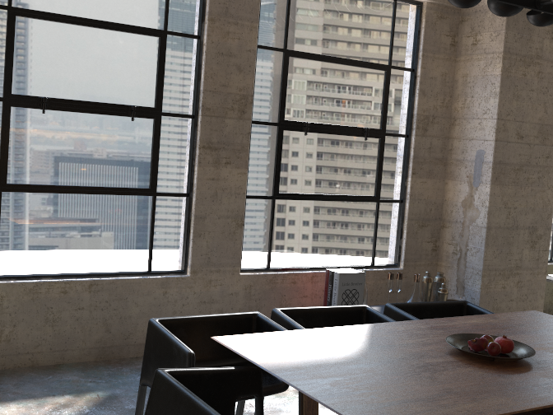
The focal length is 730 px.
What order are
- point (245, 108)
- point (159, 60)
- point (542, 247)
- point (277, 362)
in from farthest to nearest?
point (542, 247), point (245, 108), point (159, 60), point (277, 362)

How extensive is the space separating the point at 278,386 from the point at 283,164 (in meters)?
2.64

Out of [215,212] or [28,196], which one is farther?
[215,212]

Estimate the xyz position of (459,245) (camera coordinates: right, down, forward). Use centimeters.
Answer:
(175, 36, 701)

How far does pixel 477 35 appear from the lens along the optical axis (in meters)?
6.85

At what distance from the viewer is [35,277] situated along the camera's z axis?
5.24 meters

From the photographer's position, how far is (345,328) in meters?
4.01

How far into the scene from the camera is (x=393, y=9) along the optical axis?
6.69 metres

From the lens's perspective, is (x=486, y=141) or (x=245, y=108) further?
(x=486, y=141)

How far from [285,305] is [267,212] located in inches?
32.3

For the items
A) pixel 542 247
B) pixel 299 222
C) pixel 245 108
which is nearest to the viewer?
pixel 245 108

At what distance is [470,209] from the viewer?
690 centimetres

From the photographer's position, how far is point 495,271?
686cm

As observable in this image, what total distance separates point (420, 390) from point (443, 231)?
430 centimetres

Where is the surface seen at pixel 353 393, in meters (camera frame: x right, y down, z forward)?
(0.31, 0.75, 2.96)

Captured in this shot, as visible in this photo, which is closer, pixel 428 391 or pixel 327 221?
pixel 428 391

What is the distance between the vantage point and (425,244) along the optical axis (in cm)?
714

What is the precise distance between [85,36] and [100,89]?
0.39 meters

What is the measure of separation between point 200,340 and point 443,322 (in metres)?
1.43

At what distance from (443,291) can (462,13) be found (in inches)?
106

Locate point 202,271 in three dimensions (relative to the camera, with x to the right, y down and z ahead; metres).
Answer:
(-0.60, 0.51, 5.89)

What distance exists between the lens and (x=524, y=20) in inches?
263

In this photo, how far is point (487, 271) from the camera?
6.81 m
